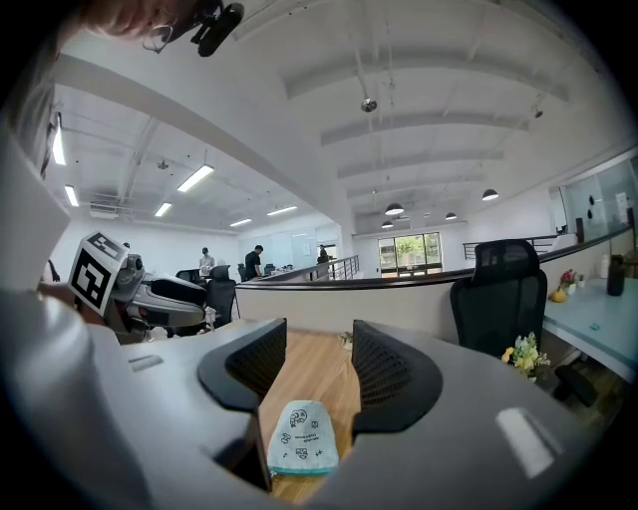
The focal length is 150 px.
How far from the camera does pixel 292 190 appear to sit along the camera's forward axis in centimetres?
212.6

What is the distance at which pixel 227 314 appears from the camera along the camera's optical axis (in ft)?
4.414

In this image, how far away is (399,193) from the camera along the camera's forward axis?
17.362ft

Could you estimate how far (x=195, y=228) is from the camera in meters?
5.072

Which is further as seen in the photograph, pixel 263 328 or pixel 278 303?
pixel 278 303

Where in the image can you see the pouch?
(302, 450)

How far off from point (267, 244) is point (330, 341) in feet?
19.642

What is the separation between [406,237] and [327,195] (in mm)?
4518

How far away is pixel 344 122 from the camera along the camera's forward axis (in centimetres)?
247.7

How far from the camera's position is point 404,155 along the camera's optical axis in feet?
11.447

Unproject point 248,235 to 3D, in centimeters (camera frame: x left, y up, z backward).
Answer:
(317.7, 64.4, -653.8)

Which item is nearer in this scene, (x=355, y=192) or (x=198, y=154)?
(x=198, y=154)

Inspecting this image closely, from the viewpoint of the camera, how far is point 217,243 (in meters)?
6.116

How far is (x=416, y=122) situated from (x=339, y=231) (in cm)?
395.7

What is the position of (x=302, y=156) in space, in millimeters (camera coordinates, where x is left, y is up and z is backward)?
(256, 1529, -2252)

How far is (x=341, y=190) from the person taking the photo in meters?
4.985

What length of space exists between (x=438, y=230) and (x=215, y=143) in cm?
753.8
